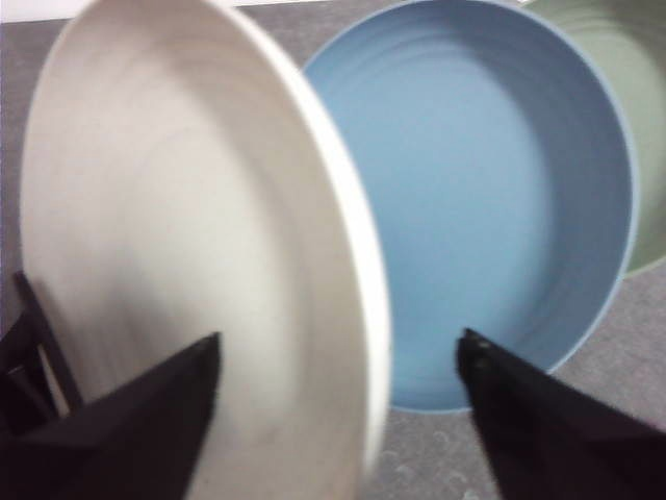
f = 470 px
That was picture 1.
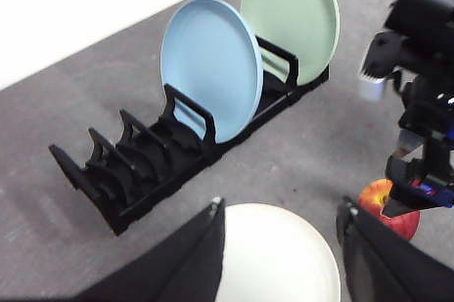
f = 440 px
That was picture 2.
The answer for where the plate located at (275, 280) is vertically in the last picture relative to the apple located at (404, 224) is down.
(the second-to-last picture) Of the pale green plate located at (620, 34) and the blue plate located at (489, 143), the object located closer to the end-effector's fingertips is the blue plate.
